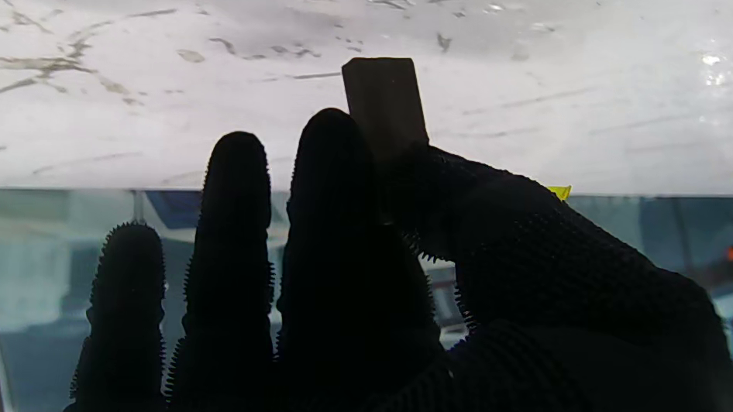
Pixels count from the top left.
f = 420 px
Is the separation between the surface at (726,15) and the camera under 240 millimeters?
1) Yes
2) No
1
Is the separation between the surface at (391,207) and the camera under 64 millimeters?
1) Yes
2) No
2
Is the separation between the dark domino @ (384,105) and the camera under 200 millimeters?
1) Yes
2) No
1
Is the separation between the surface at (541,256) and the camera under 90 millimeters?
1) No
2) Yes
2
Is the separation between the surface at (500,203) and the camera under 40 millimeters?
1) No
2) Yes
1
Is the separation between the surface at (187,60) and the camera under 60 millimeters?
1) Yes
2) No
2
